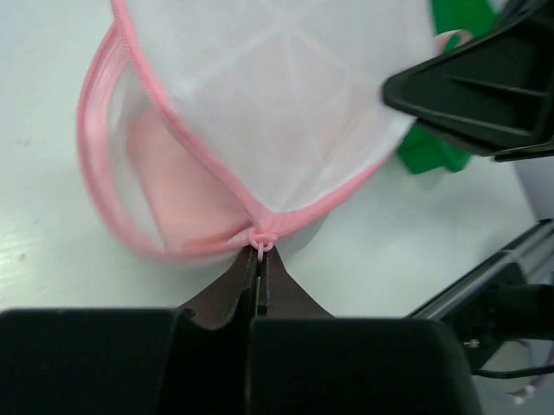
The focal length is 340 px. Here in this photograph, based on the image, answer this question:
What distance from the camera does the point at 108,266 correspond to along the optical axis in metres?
0.23

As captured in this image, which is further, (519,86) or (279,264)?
(519,86)

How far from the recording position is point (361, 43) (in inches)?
6.41

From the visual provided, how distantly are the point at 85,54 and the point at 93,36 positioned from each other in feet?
0.06

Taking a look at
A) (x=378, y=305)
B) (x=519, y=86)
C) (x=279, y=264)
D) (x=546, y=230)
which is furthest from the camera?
(x=546, y=230)

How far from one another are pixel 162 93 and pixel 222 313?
0.08 m

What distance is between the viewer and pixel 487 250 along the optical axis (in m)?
0.48

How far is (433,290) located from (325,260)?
6.30 inches

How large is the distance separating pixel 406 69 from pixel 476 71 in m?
0.04

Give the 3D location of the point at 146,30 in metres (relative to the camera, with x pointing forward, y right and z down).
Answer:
(0.122, -0.047, -0.065)

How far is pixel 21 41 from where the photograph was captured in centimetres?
23.9

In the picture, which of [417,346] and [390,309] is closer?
[417,346]

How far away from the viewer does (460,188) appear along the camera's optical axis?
47.9 centimetres

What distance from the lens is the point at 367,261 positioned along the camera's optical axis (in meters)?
0.35

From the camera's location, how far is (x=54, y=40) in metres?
0.25

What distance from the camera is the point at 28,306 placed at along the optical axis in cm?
20.3

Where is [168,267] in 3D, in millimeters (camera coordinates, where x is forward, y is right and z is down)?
(251, -80, 43)
